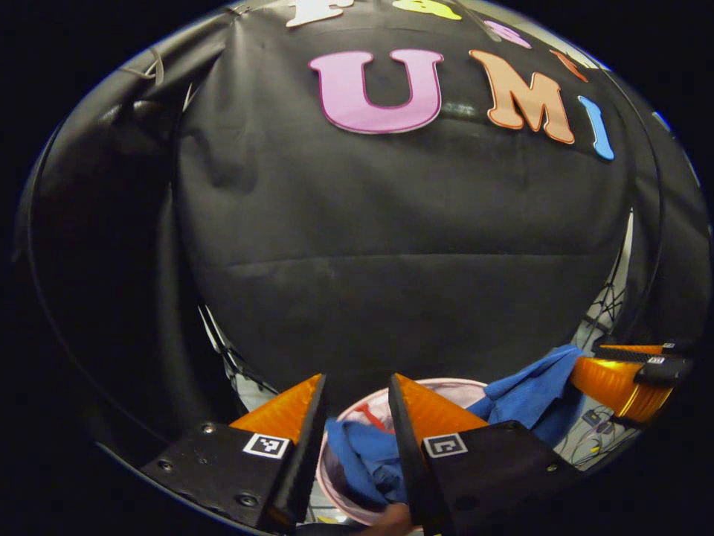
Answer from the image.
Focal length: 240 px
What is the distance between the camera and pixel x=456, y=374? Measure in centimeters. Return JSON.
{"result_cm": 62.7}
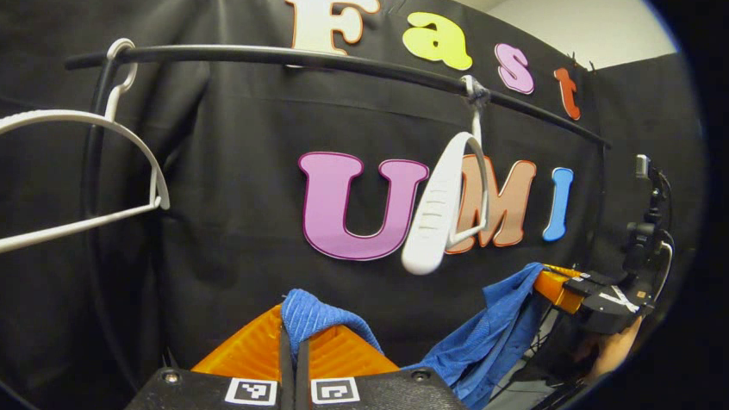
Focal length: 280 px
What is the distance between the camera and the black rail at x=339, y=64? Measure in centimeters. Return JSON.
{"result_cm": 21.3}
